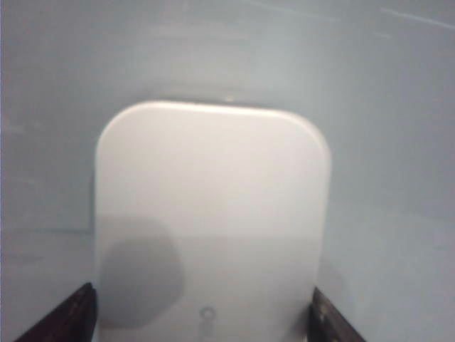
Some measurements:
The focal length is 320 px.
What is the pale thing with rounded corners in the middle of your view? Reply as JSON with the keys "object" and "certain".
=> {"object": "a smooth, pale, rounded-square item, possibly a lid or case", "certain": false}
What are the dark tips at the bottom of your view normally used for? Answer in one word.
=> Gripping
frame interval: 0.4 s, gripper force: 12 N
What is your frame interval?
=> 0.4 s
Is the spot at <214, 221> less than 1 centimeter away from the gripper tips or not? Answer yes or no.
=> No.
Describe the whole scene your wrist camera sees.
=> A plain, pale item with rounded corners fills the middle of the view, with a soft shadow across its lower part and a small round mark near the bottom. It is seen against a smooth, blurry grey surface with a few faint light streaks. Dark gripper tips show on either side of it at the bottom edge.
